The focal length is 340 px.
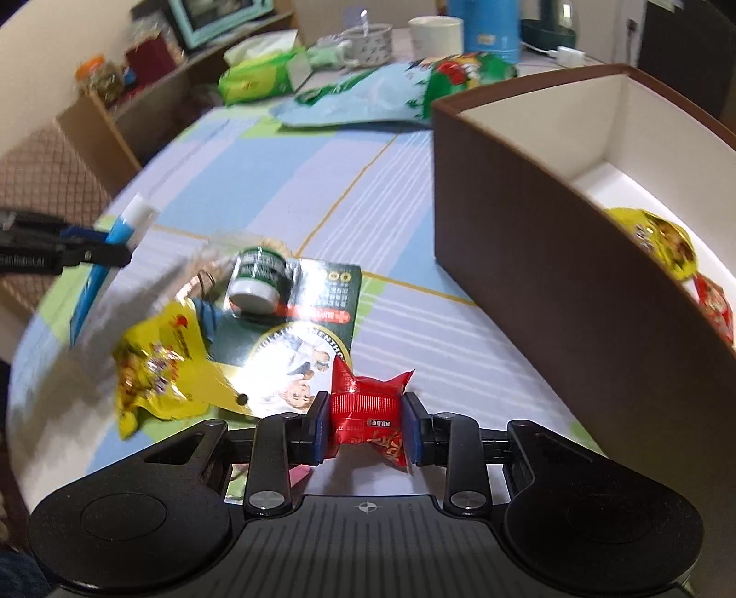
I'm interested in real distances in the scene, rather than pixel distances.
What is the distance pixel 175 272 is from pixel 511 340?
0.283 m

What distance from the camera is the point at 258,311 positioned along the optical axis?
0.691ft

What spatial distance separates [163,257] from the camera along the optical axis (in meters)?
0.295

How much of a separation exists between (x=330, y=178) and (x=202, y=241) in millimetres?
135

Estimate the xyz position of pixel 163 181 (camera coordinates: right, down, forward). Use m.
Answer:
(-0.281, -0.189, 0.383)

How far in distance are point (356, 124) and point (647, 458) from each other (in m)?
0.406

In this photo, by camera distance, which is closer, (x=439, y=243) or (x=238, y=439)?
(x=238, y=439)

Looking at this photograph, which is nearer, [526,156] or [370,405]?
[526,156]

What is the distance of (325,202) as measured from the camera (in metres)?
0.288

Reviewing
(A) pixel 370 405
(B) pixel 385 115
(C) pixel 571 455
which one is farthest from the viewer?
(B) pixel 385 115

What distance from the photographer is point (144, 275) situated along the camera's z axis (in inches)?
11.33

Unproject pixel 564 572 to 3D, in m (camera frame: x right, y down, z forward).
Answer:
(0.029, 0.038, 0.034)

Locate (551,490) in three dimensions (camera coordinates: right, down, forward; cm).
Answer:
(3.7, 3.4, 5.5)

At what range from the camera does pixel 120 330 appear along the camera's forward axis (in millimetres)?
258

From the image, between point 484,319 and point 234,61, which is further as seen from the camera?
point 234,61

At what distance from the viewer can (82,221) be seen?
28.27 inches

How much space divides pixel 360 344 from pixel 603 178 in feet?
0.932

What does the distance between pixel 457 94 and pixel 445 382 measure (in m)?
0.157

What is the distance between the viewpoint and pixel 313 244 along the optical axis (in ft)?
0.868

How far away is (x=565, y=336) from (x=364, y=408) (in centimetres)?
10.1

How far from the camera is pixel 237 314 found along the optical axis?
0.713 ft

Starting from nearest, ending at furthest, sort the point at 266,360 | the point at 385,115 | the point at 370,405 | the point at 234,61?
the point at 370,405 → the point at 266,360 → the point at 385,115 → the point at 234,61

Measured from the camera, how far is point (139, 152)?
960 mm
